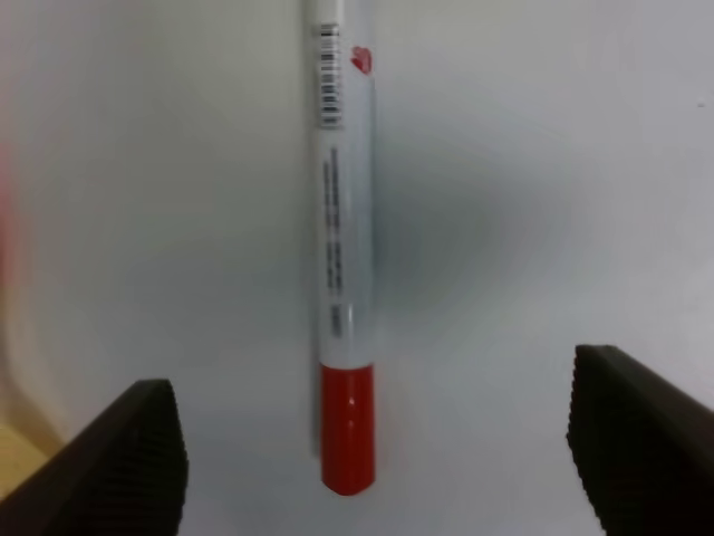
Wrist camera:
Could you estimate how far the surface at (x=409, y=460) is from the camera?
20.0 centimeters
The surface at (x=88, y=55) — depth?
19.4 centimeters
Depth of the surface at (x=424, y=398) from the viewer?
19.6 centimeters
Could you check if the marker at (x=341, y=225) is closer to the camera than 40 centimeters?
yes
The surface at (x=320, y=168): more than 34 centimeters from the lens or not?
no
